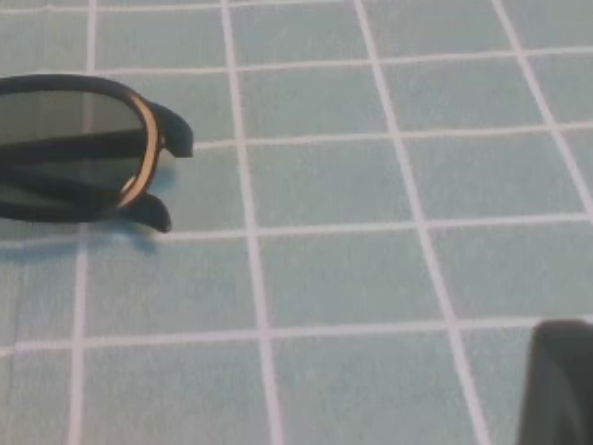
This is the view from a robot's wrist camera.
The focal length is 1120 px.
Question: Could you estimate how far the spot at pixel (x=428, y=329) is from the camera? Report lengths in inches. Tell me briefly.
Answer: Relative to the camera, the spot at pixel (x=428, y=329) sits at a depth of 12.5 inches.

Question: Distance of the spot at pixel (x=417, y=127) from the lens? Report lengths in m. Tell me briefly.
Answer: The distance from the camera to the spot at pixel (x=417, y=127) is 0.385 meters.

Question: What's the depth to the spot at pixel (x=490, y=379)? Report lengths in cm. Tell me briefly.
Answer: The estimated depth of the spot at pixel (x=490, y=379) from the camera is 30.6 centimeters.

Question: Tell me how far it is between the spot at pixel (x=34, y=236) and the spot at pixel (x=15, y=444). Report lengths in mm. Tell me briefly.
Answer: distance from the spot at pixel (x=34, y=236) to the spot at pixel (x=15, y=444) is roughly 77 millimeters

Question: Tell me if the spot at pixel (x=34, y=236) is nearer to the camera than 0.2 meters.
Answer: Nope.

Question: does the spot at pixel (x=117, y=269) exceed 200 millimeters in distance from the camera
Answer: Yep.

